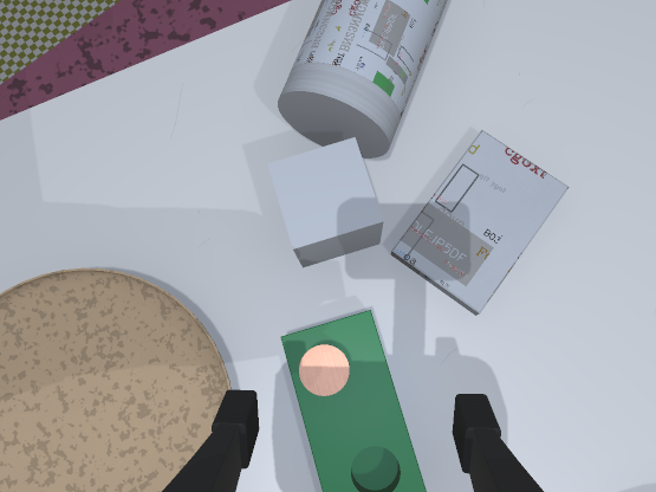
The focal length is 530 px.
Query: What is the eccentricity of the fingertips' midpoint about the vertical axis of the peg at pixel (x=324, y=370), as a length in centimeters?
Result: 1.9
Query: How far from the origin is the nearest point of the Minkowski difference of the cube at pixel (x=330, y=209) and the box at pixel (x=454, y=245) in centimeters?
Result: 0.8
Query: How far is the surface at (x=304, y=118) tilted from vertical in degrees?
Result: 0
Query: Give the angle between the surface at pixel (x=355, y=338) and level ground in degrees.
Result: 0
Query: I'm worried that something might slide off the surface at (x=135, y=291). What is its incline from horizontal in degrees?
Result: 30
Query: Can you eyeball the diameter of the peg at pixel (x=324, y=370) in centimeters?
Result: 2.3
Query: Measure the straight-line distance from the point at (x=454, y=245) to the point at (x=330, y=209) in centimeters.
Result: 6.9
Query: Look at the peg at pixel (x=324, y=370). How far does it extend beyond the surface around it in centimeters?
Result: 1.3
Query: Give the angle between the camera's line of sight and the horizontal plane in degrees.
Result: 76
